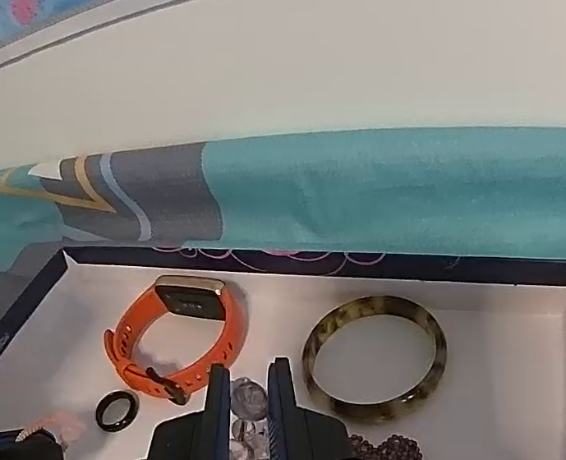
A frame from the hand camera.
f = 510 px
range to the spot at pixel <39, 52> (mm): 334
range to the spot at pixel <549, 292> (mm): 191
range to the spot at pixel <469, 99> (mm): 249
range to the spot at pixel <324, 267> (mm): 231
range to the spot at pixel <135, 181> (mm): 348
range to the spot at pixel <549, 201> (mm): 241
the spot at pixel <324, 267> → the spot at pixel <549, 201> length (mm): 128
